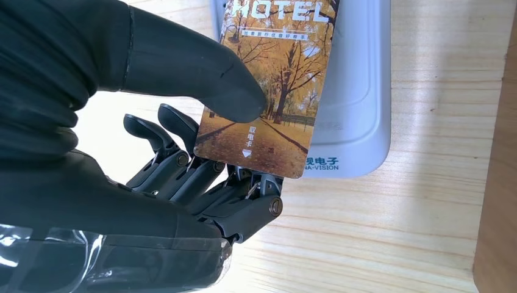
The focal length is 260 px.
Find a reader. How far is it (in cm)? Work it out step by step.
Pixel: (361, 91)
Endpoints: (324, 85), (390, 96)
Apparent size = √((390 − 324)² + (96 − 85)²) = 67 px
Actual size ≈ 3.0 cm
Depth = focal length × actual size ÷ apparent size = 260 × 3.0 ÷ 67 = 11.6 cm
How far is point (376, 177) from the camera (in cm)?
16.0
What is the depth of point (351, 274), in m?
0.18
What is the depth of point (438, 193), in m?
0.15
